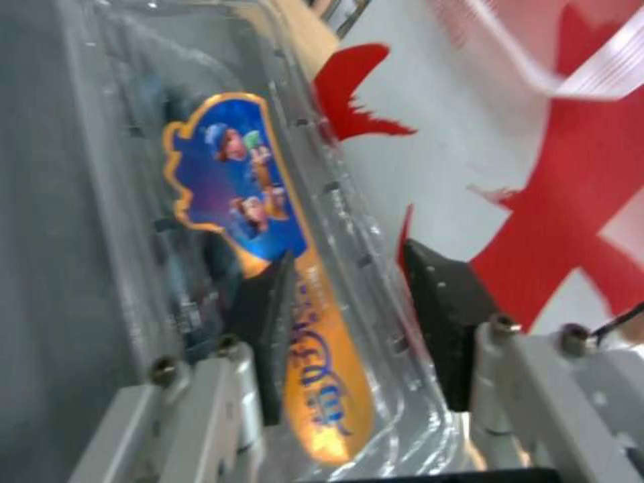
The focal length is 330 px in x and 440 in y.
Could you tell me how far apart the surface at column 175, row 290 and the surface at column 274, row 329 really are, in inches? Reply in plain English. -> Approximately 2.6 inches.
Of the surface at column 175, row 290 and the surface at column 21, row 361, which has the smaller depth? Reply in plain English. -> The surface at column 21, row 361 is closer to the camera.
Need to know how much deeper the surface at column 501, row 263 is than the surface at column 57, row 162. In inches, please. Reply in plain English. -> Something like 4.5 inches.
Out of the surface at column 204, row 424 and the surface at column 274, row 329, which is closer in? Reply in plain English. -> The surface at column 204, row 424 sits closer.
Along the viewing direction, how far away is the surface at column 388, row 338, in inches? Reply in plain English. -> 9.5 inches or so.
